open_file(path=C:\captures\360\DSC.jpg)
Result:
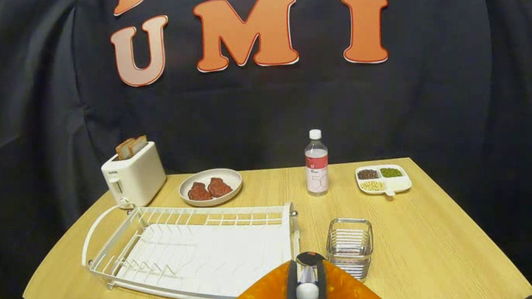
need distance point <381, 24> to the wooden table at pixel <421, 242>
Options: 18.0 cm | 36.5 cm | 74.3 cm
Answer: 74.3 cm
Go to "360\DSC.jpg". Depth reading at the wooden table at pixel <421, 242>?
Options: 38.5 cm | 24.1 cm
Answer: 38.5 cm
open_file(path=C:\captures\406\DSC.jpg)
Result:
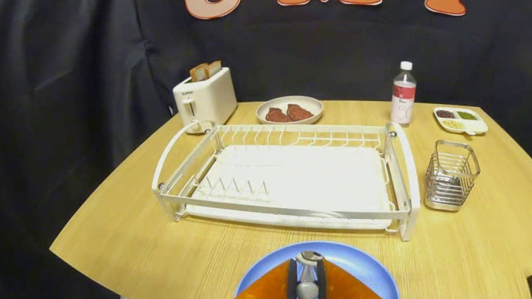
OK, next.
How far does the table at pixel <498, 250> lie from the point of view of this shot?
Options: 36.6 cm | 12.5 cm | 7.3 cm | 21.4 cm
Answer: 21.4 cm
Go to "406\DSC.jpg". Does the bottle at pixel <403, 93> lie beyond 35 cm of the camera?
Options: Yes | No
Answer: Yes
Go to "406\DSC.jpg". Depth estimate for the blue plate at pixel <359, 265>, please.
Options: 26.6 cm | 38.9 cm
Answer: 26.6 cm
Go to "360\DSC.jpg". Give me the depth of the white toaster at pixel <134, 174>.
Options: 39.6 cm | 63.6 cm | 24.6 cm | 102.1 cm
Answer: 63.6 cm
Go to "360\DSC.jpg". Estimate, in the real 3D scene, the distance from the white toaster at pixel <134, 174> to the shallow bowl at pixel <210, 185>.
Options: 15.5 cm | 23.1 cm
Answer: 23.1 cm
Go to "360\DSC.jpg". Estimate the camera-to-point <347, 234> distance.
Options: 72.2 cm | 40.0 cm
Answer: 40.0 cm
